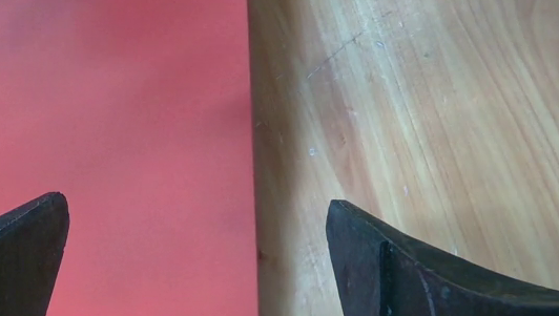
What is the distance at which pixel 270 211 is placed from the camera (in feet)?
0.760

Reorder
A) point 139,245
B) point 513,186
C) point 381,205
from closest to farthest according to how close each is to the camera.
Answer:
point 513,186, point 381,205, point 139,245

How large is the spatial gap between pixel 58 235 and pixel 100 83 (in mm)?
117

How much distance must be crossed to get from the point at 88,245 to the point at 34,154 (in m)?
0.066

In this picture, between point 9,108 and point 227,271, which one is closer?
point 227,271

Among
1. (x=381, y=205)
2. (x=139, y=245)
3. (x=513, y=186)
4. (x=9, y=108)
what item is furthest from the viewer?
(x=9, y=108)

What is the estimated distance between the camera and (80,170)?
9.58 inches

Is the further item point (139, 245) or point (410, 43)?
point (139, 245)

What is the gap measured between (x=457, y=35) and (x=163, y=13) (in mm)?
126

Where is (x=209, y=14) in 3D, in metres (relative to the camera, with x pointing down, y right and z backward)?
(-0.063, -0.031, -0.193)

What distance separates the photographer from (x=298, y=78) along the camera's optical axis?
0.220 meters

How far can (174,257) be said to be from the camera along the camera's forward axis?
0.745ft

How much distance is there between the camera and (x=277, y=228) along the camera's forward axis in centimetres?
23.0

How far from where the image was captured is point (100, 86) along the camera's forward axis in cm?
22.7

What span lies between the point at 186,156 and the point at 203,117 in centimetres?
2.2

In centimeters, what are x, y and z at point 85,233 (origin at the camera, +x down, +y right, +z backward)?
(4.4, -11.3, -25.1)

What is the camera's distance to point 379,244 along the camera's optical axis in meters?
0.103

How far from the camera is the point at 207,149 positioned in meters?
0.207

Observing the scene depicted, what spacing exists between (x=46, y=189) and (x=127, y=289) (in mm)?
80

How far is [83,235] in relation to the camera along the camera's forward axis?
9.90 inches

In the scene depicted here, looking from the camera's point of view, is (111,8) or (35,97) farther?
(35,97)

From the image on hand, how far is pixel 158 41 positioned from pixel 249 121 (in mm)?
60

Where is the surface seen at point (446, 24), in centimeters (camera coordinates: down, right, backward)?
(-5.4, 6.7, -19.4)
